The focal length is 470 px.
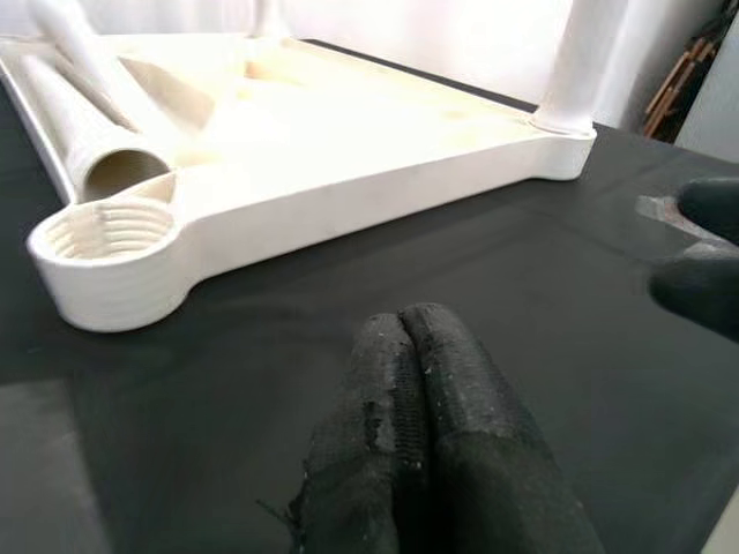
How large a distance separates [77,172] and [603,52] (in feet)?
1.104

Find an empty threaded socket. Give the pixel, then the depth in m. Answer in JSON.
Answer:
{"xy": [102, 231], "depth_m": 0.192}

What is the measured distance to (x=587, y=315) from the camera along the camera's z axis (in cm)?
22.9

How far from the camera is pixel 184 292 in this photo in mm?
204

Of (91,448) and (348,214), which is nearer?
(91,448)

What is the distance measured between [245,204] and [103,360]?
84mm

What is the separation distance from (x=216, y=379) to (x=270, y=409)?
0.025 m

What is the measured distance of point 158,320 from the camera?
0.640 feet

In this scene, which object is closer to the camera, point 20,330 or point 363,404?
point 363,404

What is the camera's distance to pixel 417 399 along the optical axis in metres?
0.068

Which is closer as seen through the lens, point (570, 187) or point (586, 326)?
point (586, 326)

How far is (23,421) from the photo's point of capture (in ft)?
0.507

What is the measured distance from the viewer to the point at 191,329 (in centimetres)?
19.3

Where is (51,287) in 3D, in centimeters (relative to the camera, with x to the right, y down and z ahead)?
(-12.3, 0.4, 17.8)

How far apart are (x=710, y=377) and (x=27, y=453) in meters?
0.255

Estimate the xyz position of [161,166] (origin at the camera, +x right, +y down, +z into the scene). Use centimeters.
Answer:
(-10.5, -5.4, 22.9)

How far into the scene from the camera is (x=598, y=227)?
0.311m

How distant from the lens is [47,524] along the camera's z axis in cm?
13.0
